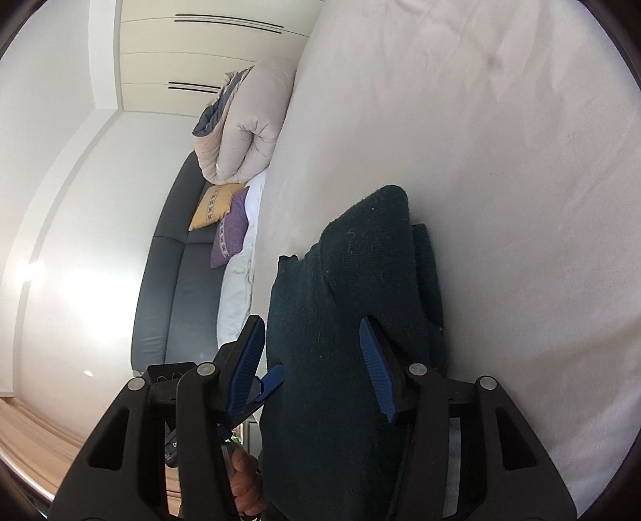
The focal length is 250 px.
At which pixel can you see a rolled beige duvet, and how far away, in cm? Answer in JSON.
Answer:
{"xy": [248, 128], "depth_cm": 99.1}

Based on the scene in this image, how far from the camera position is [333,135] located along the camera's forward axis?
34.3cm

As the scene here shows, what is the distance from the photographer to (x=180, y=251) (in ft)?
4.816

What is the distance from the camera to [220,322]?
107.3 centimetres

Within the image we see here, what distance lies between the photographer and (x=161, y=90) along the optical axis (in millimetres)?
1862

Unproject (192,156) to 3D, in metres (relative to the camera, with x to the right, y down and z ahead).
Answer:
(-1.005, -0.860, 1.790)

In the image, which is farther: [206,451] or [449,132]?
[449,132]

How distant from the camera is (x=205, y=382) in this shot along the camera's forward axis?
6.6 cm

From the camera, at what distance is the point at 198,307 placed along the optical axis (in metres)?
1.330

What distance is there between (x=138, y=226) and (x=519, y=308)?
2116 mm

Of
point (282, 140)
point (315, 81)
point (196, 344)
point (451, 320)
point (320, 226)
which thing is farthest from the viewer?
point (196, 344)

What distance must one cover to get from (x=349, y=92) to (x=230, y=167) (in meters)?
1.135

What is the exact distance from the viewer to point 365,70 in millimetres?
254

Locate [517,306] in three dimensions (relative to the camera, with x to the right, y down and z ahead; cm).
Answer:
(8.3, 2.0, 7.3)

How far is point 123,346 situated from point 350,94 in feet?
6.184

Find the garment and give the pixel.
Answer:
(341, 321)

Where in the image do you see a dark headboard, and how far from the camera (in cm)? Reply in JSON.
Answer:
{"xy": [168, 281], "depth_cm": 138.7}

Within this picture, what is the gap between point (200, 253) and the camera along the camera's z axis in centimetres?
146.6

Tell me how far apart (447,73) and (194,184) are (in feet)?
6.190

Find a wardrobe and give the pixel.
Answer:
(200, 52)

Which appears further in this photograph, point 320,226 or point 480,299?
point 320,226
